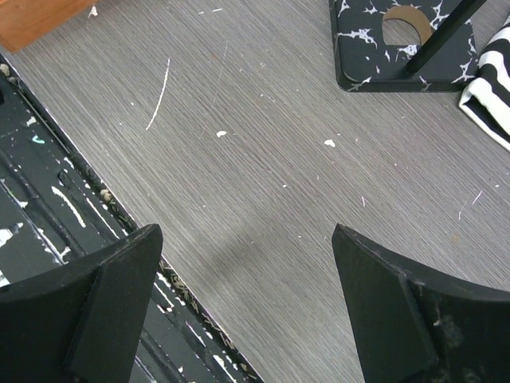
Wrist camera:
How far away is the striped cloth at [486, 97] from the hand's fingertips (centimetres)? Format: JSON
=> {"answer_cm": 29.4}
